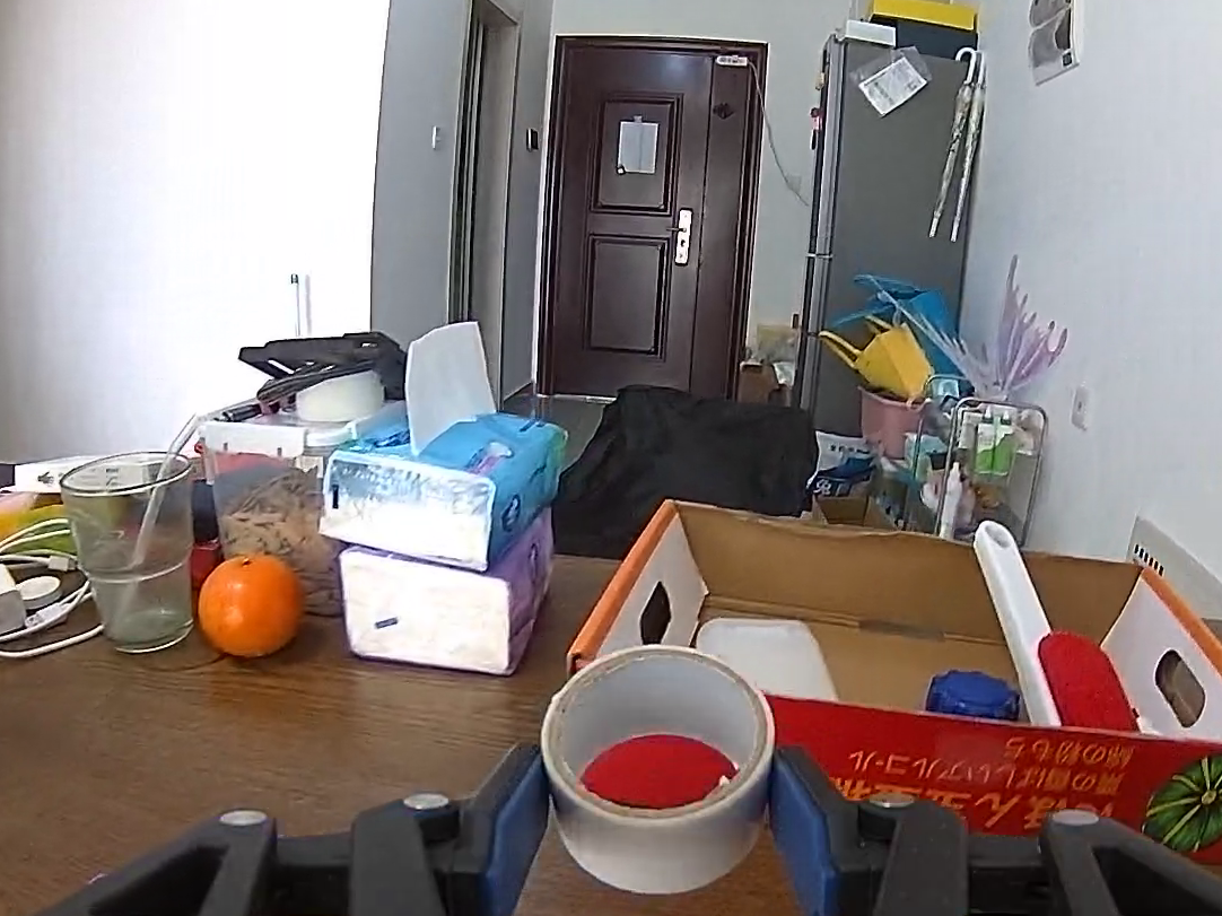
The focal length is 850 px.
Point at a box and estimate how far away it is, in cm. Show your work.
Position in the image: (462, 500)
Endpoints: (427, 558), (451, 426)
Span in pixels = sqrt((451 - 427)**2 + (558 - 426)**2) = 134 px
True span ~ 7.4 cm
Depth = focal length * true span / span in pixels = 850 * 7.4 / 134 = 46.9 cm
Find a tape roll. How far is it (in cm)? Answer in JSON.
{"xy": [651, 689], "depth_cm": 16.1}
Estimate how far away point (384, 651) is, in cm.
46.0
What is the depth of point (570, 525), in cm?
165.3
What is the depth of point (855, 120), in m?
2.631
